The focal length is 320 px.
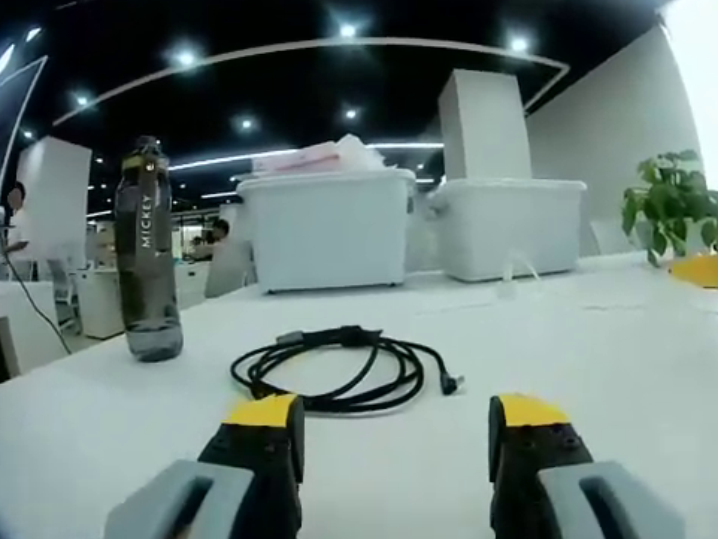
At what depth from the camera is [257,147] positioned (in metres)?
4.89

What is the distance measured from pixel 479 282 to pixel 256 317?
0.51 metres

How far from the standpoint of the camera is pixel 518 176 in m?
2.73

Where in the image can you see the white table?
[656,390]

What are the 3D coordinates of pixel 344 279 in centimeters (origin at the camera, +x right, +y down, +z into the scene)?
(-3.6, 2.5, 75.7)

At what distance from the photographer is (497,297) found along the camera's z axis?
1.678 ft

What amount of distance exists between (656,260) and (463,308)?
62.8cm

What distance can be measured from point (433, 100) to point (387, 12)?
1.80 metres

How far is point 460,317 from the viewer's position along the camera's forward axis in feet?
1.38

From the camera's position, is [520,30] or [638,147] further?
[520,30]

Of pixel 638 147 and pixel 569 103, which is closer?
pixel 638 147

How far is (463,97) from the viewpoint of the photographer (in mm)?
2698

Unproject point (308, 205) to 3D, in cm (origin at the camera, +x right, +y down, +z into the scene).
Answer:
(-12.0, -14.7, 71.8)

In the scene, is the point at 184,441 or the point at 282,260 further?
the point at 282,260

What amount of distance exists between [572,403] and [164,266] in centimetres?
38.7

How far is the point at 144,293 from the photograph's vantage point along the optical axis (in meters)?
0.28

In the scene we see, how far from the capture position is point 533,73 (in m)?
2.78

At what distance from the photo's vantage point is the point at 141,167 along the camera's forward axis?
260 mm
